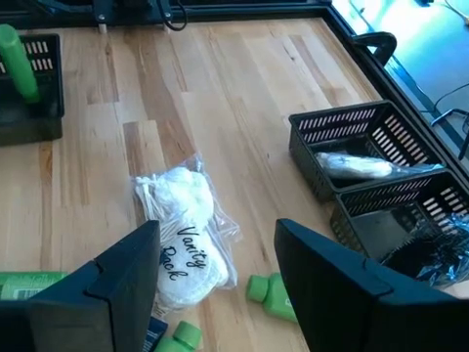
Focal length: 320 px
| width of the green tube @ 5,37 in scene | 2.7 centimetres |
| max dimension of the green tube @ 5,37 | 9.7 centimetres |
